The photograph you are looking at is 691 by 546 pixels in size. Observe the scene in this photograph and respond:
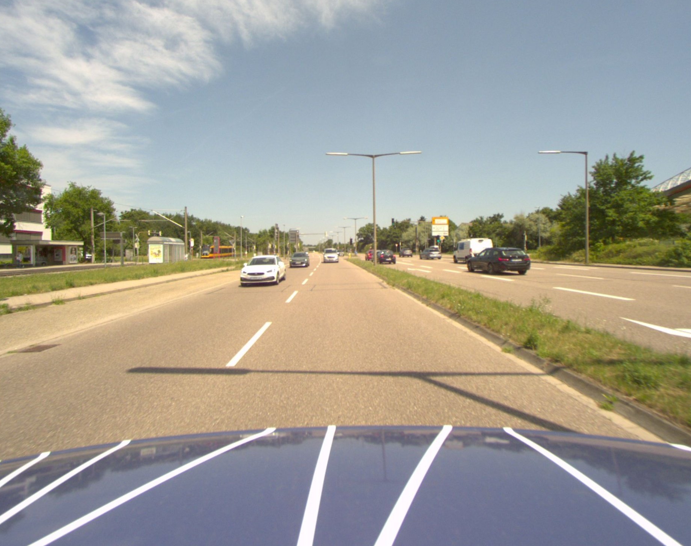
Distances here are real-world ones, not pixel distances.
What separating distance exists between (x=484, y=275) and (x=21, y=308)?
65.8ft

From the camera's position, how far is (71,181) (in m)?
42.0

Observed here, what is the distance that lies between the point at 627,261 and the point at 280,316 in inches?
1062

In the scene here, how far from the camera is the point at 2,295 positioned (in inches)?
434

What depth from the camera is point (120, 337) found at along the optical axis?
715cm

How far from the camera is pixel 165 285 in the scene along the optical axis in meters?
17.0

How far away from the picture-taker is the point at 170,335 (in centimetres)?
727

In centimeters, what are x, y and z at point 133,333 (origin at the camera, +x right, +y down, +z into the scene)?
(-479, 134, 762)

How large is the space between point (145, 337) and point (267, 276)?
871 cm

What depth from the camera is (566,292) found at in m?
12.1

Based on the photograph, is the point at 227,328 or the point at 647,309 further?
the point at 647,309

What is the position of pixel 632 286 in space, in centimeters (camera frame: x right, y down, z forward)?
(1065, 47, 1329)

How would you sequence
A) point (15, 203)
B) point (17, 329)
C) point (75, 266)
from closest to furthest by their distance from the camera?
point (17, 329), point (15, 203), point (75, 266)

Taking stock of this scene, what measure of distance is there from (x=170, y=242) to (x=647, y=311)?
1500 inches

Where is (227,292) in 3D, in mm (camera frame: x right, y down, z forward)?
(-5201, 835, 14869)

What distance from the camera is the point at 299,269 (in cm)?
3076

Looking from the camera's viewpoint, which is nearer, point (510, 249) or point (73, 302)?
point (73, 302)

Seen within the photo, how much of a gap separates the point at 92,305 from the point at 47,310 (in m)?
1.17

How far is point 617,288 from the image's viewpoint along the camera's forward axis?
508 inches

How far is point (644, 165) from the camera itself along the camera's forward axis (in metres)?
28.9

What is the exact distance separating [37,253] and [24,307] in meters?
35.3

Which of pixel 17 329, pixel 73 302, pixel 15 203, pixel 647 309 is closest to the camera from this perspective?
pixel 17 329

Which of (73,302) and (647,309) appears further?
(73,302)
